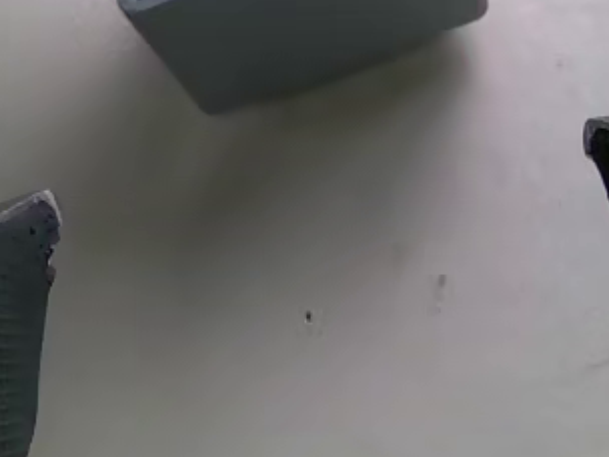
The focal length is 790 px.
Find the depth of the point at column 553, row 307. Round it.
15 cm
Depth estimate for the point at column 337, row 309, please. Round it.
16 cm
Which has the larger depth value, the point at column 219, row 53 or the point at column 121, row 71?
the point at column 121, row 71
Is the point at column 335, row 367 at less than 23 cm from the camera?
yes
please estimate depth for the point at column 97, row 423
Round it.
16 cm
